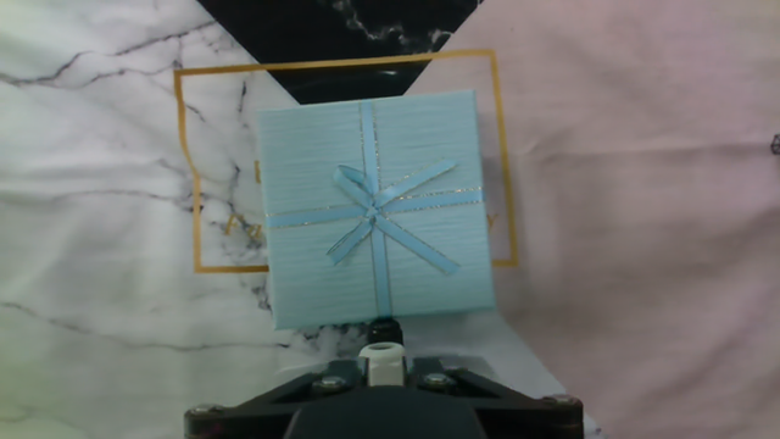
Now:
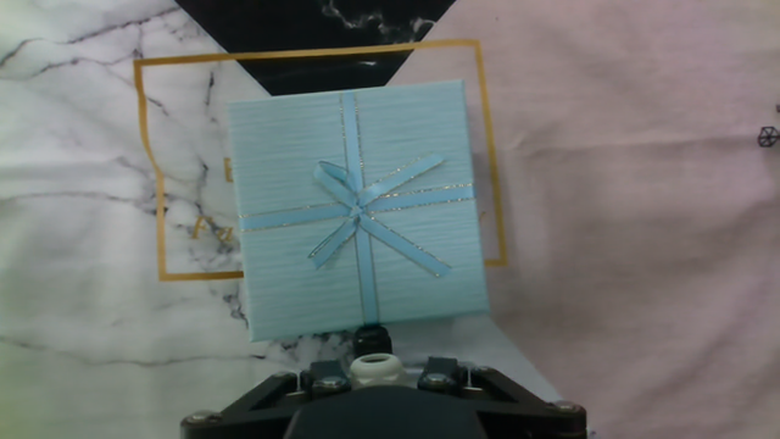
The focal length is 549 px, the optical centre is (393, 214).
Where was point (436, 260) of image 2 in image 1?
[446, 258]
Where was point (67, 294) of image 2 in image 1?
[111, 283]
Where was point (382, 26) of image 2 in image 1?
[402, 37]
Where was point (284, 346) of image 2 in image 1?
[306, 337]
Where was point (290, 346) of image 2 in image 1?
[312, 337]
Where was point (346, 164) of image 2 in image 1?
[364, 168]
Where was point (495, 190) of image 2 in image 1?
[506, 194]
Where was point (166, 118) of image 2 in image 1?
[203, 124]
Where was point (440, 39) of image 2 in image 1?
[457, 50]
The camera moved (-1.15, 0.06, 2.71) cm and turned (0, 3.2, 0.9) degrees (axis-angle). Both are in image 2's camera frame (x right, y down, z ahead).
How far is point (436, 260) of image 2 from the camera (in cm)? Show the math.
In image 1: (446, 258)
Lens distortion: small
Corrected for the turn = (446, 258) rotated by (0, -3.2, -0.9) degrees = (416, 257)
Parallax in x = 416 - 436 = -20 px
Pixels from centre = 416 - 393 = 23 px
Depth = (focal length * move right - pixels from centre * move ahead) / parallax = (549 * (-1.15) - 23 * 2.71) / (-20) = (-631.35 - 62.33) / (-20) = -693.68 / (-20) = 34.7 cm
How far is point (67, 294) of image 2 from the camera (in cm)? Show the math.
In image 1: (111, 283)
Lens distortion: small
Corrected for the turn = (111, 283) rotated by (0, -3.2, -0.9) degrees = (72, 290)
Parallax in x = 72 - 67 = 5 px, too small to triangulate
Depth: about 40.0 cm
